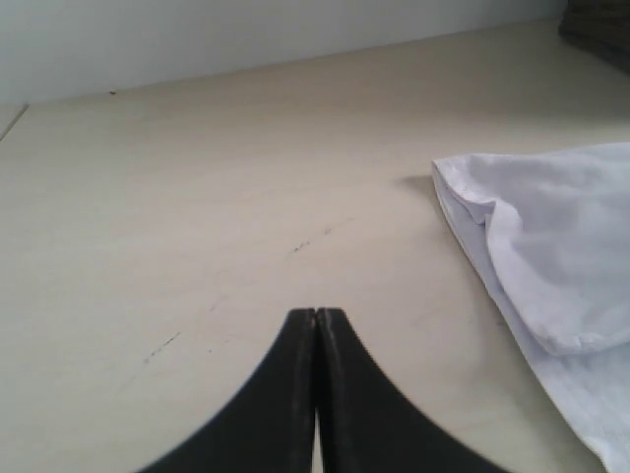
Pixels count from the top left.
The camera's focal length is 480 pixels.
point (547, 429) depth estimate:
247 millimetres.
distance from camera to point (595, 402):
254 millimetres.
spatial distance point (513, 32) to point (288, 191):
438 millimetres.
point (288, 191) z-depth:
435 millimetres.
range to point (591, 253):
335 millimetres.
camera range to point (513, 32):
666 millimetres.
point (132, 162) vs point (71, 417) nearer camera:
Point (71, 417).
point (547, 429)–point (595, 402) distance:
31 millimetres.
